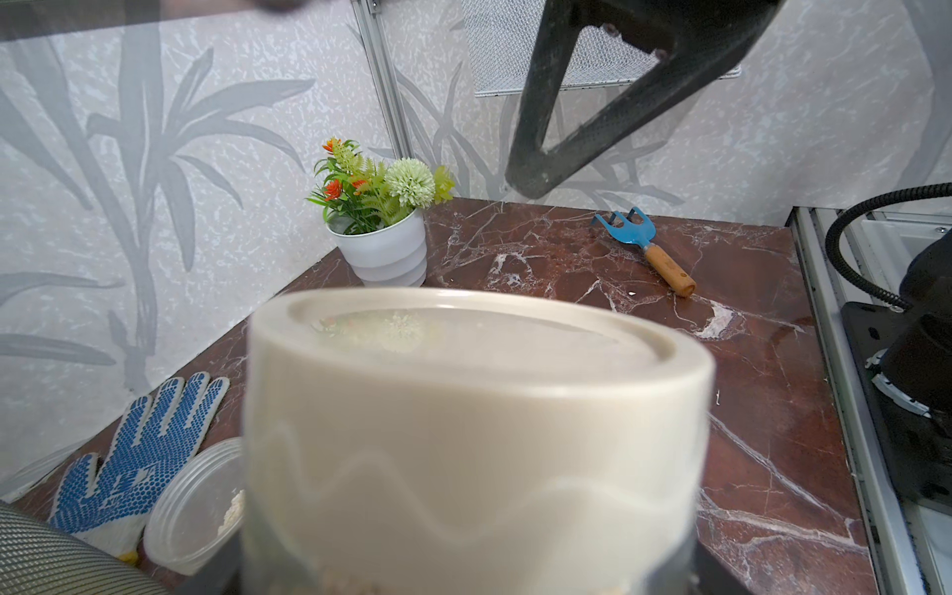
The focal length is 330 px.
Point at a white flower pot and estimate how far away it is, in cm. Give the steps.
Position in the image: (385, 255)
Opposite edges: (346, 261), (426, 246)
Size in pixels = √((426 − 346)² + (261 − 246)²) = 81 px
Physical size ≈ 10.8 cm
Distance = focal length × physical size / size in pixels = 330 × 10.8 / 81 = 44.0 cm
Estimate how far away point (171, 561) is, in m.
0.172
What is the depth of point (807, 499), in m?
0.249
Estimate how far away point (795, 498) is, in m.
0.251
